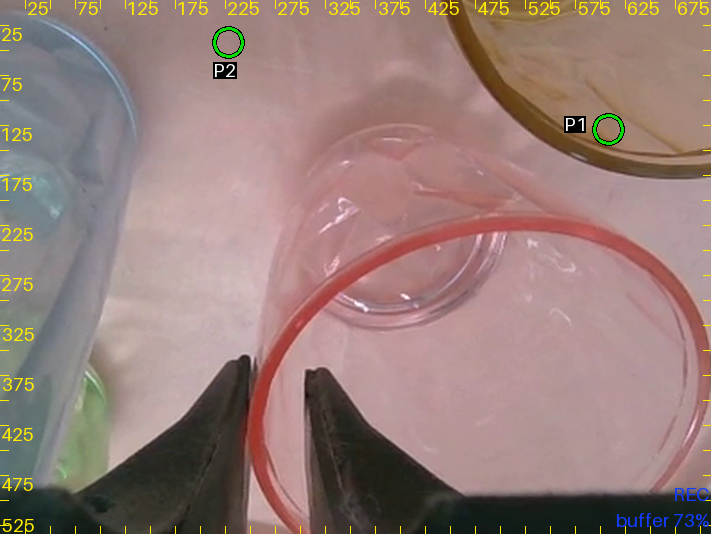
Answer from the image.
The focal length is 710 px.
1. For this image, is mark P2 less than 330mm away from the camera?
Yes.
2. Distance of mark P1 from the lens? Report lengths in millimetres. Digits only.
204
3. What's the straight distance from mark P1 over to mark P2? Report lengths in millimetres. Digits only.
107
